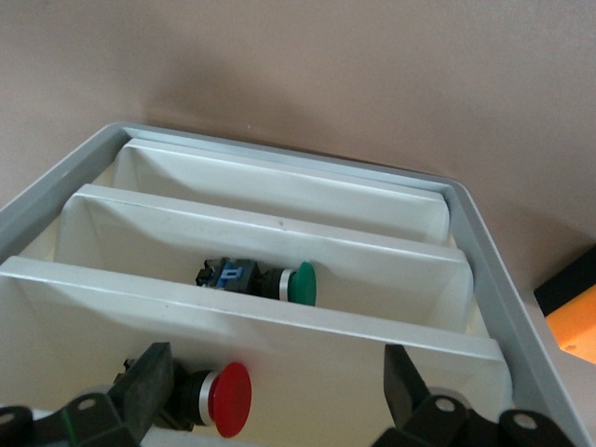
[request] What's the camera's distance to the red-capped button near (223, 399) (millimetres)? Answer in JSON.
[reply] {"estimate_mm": 194}
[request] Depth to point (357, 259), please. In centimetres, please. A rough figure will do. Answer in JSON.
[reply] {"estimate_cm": 23}
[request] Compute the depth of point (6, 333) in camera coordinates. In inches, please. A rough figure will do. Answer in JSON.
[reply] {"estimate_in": 7}
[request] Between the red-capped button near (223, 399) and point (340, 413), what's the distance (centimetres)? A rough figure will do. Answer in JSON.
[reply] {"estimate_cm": 7}
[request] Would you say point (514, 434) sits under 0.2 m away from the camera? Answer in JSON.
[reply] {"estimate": true}
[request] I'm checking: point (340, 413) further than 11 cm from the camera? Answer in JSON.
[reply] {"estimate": true}
